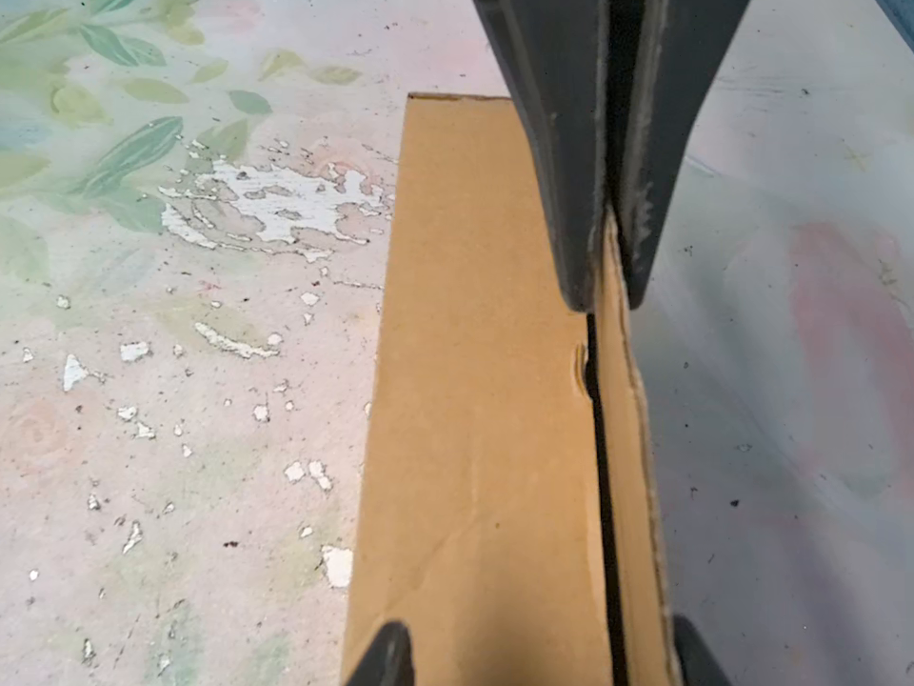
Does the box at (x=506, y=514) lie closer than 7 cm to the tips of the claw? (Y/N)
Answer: Y
